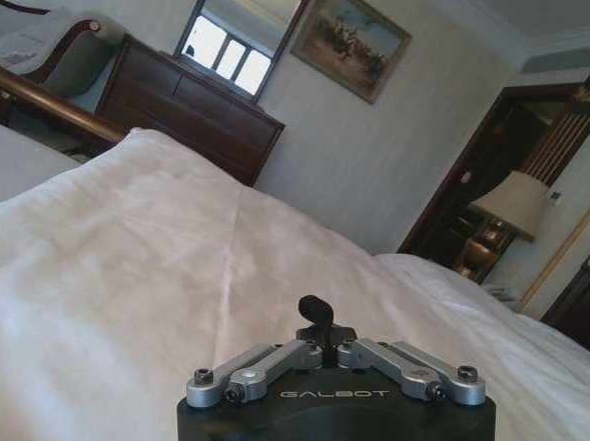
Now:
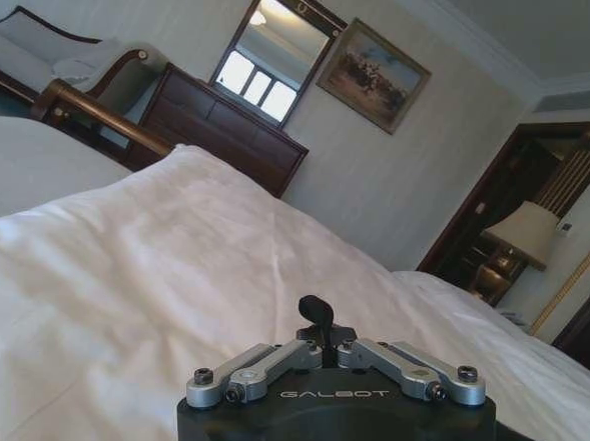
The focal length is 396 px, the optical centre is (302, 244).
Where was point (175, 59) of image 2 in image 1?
[134, 30]
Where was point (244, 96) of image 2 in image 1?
[217, 68]
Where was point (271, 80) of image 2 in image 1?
[246, 49]
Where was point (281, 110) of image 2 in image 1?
[255, 82]
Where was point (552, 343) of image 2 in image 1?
[542, 318]
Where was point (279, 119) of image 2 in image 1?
[253, 92]
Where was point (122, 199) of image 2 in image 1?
[9, 226]
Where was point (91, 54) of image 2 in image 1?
[38, 27]
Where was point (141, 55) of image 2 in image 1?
[93, 26]
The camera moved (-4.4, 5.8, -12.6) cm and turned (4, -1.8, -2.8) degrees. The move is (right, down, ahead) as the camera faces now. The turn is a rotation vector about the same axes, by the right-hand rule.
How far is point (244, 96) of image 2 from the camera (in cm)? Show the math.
Same point in image 1: (217, 68)
Lens distortion: small
With the camera's turn undone = (217, 68) rotated by (-4, 1.8, 2.8) degrees = (240, 98)
Shift in x = 240 - 244 = -4 px, too small to triangulate
Depth by eye ~ 325.0 cm
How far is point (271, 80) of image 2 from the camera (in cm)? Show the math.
Same point in image 1: (246, 49)
Lens distortion: small
With the camera's turn undone = (246, 49) rotated by (-4, 1.8, 2.8) degrees = (269, 81)
Shift in x = 269 - 271 = -2 px, too small to triangulate
Depth by eye ~ 324.0 cm
